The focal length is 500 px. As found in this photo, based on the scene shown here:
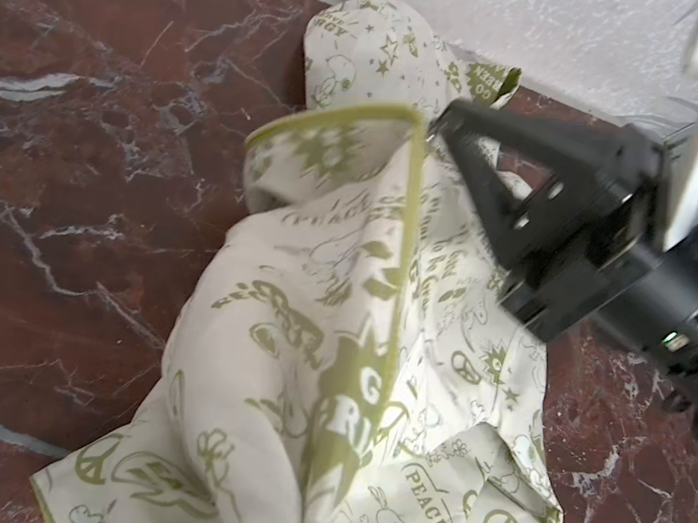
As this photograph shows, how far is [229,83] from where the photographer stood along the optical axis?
0.454 metres

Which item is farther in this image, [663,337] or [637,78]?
[637,78]

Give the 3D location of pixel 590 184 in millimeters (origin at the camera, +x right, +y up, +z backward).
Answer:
(101, 30, -224)

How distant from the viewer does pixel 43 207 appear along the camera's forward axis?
0.339 m

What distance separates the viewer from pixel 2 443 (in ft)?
0.941

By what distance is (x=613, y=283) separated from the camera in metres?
0.214

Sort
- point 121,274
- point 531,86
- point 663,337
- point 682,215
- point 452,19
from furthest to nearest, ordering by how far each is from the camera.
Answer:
point 531,86 > point 452,19 > point 121,274 > point 663,337 > point 682,215

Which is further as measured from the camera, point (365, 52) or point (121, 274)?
point (365, 52)

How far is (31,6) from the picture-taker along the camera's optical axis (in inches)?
14.87

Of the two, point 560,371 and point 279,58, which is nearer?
point 279,58

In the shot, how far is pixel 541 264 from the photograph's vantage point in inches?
9.58

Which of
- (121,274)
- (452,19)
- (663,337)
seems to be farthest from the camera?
(452,19)

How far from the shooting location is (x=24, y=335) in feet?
1.017

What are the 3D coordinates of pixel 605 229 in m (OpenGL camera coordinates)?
(0.108, 0.012, -0.226)

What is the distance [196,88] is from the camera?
0.435 meters

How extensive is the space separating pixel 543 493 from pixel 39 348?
1.204 feet

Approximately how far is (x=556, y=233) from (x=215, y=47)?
35.2 centimetres

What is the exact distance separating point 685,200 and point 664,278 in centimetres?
3.4

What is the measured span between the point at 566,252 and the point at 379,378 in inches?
5.70

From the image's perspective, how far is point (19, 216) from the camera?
32.9 cm

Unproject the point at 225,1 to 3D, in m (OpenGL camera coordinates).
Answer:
(-0.120, 0.231, -0.479)

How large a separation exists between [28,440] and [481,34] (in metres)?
0.645

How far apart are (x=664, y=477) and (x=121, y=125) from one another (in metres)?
0.677
